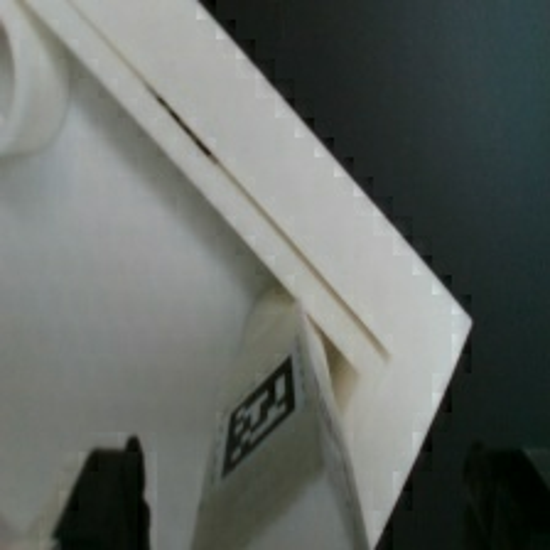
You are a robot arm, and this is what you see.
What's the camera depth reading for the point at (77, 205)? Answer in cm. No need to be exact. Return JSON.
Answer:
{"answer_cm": 15}
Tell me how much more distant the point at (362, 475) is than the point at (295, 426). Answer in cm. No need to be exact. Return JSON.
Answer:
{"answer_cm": 5}
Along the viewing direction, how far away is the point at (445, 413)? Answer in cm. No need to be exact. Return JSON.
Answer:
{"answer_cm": 17}
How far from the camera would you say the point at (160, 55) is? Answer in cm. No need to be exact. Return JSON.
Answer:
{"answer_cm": 12}
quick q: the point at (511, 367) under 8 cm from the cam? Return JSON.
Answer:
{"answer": false}
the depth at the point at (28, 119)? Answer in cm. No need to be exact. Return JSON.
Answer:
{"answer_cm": 12}
